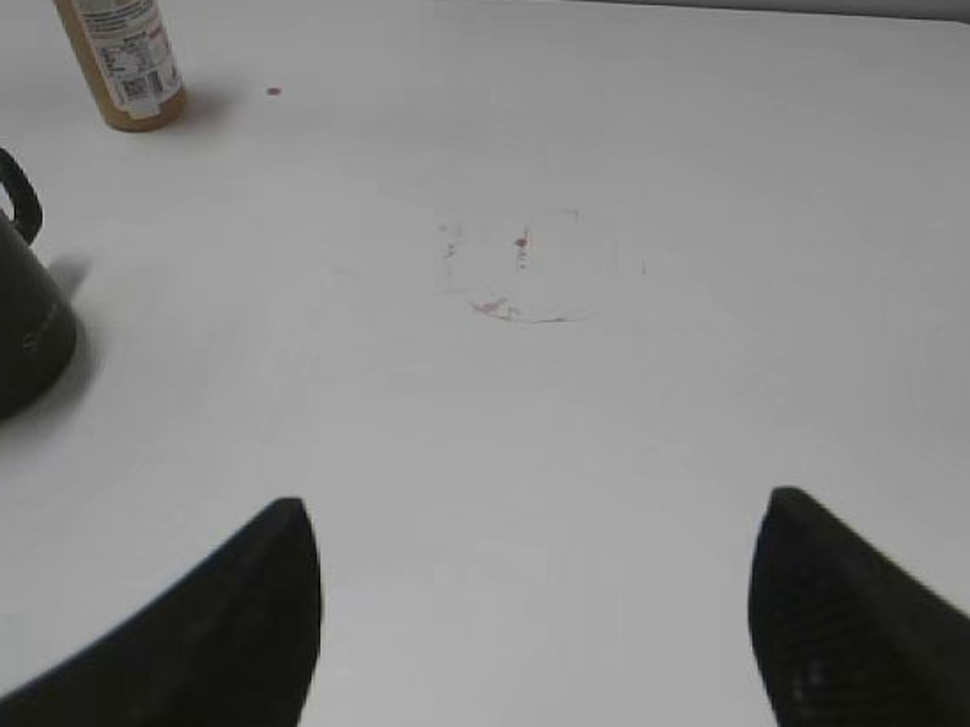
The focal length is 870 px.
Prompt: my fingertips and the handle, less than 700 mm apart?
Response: Yes

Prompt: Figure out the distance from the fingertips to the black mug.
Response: Roughly 337 mm

